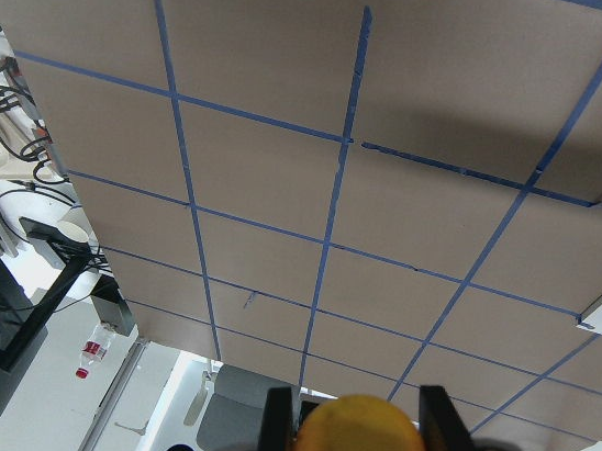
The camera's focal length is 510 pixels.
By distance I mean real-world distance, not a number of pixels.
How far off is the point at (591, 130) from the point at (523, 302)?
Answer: 14.5 inches.
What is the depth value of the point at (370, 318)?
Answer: 40.2 inches.
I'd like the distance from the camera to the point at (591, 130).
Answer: 21.6 inches.
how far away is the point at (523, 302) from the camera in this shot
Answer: 32.6 inches.
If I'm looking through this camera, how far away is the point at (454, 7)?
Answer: 19.4 inches.
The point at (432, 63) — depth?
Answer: 21.5 inches.
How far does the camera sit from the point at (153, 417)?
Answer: 95.8 inches.
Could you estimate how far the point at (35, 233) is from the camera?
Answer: 50.3 inches.
